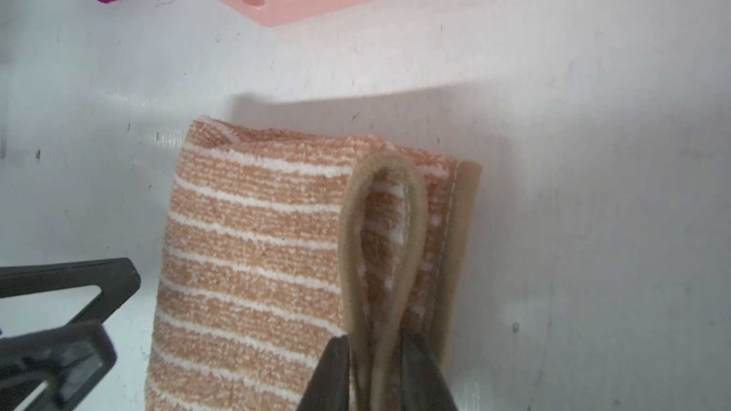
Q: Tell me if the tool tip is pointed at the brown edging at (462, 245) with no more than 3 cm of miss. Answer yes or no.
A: no
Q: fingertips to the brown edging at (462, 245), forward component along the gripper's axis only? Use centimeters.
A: 1.2 cm
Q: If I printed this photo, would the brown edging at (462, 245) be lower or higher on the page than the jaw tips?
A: higher
